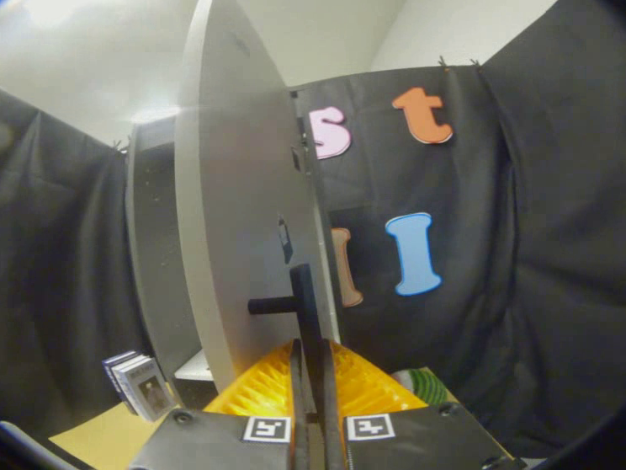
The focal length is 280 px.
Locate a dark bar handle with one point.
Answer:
(304, 305)

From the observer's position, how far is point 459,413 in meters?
0.061

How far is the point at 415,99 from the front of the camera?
818 mm

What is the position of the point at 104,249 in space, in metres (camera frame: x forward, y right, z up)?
(0.928, -0.883, -0.075)

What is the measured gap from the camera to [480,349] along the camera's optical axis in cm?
73.8

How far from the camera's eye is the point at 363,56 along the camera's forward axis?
1.863 m

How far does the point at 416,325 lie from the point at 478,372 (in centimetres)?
35.1

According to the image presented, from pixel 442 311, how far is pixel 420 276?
15.5 centimetres

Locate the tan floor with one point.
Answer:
[102, 435]

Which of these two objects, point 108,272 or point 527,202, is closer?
point 527,202

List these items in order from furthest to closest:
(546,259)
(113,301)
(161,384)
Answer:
1. (113,301)
2. (161,384)
3. (546,259)

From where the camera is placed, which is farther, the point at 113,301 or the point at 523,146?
the point at 113,301

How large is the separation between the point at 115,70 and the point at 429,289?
243.4cm

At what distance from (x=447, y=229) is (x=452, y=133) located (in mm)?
373

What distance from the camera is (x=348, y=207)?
861mm

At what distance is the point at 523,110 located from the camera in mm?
617

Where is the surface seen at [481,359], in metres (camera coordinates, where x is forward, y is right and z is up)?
(0.735, 0.586, -0.497)

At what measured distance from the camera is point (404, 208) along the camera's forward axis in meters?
0.816

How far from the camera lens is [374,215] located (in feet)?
2.753
